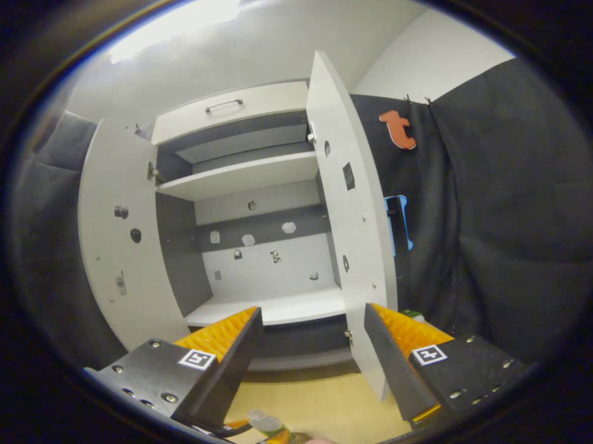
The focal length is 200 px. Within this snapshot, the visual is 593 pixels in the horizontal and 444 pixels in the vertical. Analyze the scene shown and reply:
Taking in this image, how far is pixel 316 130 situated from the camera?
40.8 cm

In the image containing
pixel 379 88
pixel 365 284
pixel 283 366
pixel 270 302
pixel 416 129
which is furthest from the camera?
pixel 379 88

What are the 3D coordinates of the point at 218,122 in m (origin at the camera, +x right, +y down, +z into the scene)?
(-0.228, -0.323, 0.468)

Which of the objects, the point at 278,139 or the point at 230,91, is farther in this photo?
the point at 278,139

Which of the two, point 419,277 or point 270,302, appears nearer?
point 270,302

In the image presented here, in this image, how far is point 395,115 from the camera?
0.828 m

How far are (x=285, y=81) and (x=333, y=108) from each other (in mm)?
411

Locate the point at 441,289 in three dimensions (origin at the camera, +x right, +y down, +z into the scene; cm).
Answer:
(81.1, 43.0, 82.8)

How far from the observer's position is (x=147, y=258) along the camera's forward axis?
37.7 centimetres

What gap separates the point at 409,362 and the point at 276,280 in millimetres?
706

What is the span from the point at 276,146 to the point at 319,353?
0.884 meters

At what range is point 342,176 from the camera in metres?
0.293

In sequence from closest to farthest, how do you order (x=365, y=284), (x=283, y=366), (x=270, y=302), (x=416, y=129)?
(x=365, y=284) → (x=283, y=366) → (x=270, y=302) → (x=416, y=129)

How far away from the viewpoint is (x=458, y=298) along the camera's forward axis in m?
0.792

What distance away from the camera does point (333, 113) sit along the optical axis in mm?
256

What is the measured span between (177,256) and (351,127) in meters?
0.601

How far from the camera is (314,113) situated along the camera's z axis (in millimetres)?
384

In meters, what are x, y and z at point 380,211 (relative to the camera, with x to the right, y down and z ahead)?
(0.091, -0.014, 0.199)

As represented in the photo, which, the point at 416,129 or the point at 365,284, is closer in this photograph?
the point at 365,284

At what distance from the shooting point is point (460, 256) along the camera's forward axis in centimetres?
80.8

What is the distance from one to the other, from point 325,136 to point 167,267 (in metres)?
0.544

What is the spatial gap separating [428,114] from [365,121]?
49.1 cm

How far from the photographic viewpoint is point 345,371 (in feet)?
1.399
